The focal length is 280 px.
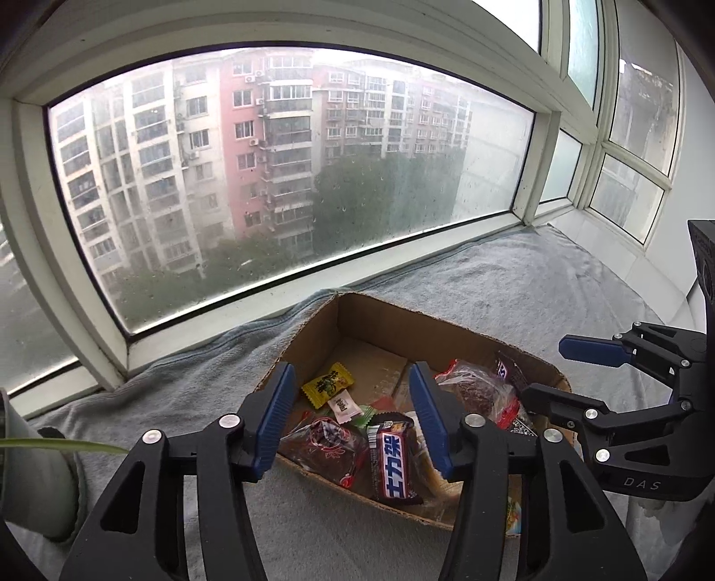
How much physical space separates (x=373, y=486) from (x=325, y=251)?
28.3cm

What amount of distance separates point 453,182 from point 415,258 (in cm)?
15.9

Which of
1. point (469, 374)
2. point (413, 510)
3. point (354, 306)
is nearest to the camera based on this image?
point (413, 510)

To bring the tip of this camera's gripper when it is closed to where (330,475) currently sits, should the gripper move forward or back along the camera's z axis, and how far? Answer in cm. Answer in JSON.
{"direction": "forward", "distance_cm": 3.7}

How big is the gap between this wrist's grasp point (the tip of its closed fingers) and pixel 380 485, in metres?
0.11

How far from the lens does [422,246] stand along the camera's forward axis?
0.44m

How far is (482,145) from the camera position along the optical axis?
41.0cm

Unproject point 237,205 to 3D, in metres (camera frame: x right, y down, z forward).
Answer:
(-0.119, -0.095, 0.257)

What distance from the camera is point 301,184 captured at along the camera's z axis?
285 mm

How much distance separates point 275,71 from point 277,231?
179 mm

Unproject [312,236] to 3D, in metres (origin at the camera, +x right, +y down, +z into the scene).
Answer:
(-0.050, -0.076, 0.337)

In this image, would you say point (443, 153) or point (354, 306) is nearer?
point (354, 306)

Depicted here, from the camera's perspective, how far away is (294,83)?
20.4 cm

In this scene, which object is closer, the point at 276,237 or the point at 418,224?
the point at 276,237

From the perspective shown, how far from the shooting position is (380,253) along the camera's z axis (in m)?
0.41

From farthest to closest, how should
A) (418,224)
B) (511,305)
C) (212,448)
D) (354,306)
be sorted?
(418,224) → (511,305) → (354,306) → (212,448)

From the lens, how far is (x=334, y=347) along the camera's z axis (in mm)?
289

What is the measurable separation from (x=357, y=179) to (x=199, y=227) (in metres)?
0.20

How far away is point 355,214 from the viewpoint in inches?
13.96

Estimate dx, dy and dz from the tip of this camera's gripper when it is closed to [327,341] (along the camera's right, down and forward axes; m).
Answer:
(-0.025, 0.009, 0.143)

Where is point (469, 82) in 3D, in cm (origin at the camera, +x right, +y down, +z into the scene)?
(17.8, -32.8, 29.6)

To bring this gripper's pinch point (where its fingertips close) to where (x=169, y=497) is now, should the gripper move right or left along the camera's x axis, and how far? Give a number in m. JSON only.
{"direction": "left", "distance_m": 0.049}

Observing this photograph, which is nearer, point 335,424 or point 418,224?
point 335,424

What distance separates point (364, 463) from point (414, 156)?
1.226 feet

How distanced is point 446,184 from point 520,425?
0.38m

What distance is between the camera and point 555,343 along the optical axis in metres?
0.31

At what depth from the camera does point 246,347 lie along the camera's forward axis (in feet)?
0.92
